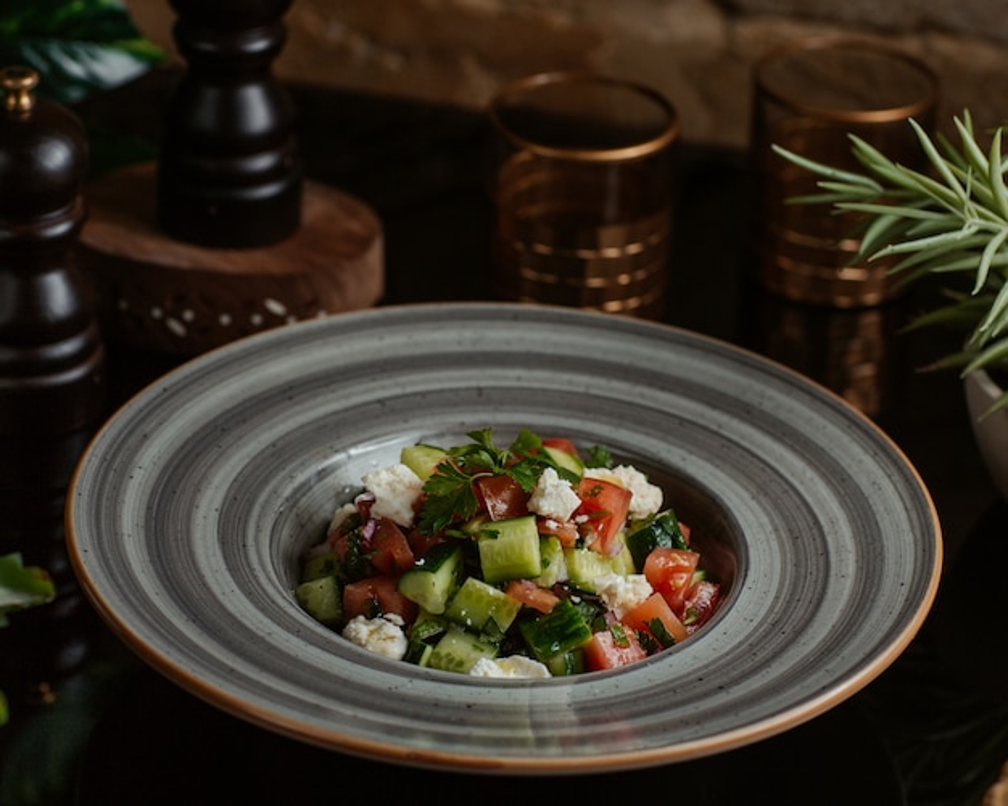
Q: Check whether the distance from the camera to the brass cup at (822, 134) is below 30 inches. Reply YES or NO.
A: NO.
Q: Please report the distance between the lens and the diced tomato at (603, 514). Reply in plain English.
A: Estimated at 31.4 inches.
Q: Find the depth of the chopped parsley at (475, 465). Reply in plain English.
A: It's 31.3 inches away.
